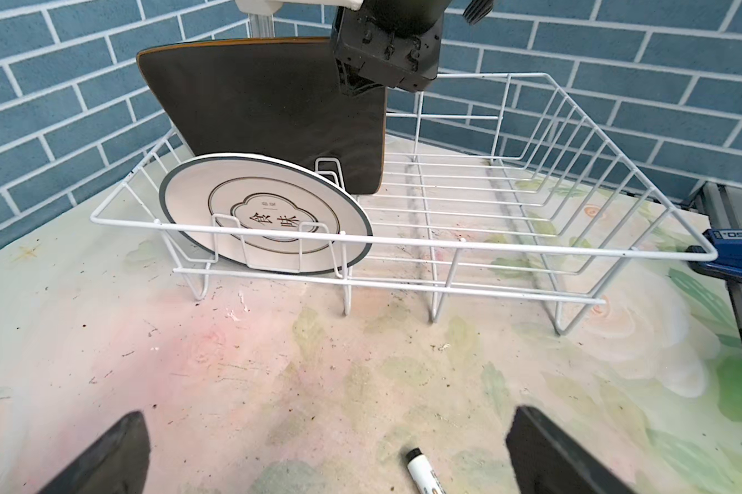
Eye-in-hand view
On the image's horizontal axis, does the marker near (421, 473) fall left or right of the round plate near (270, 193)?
Right
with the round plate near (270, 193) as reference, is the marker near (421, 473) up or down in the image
Down
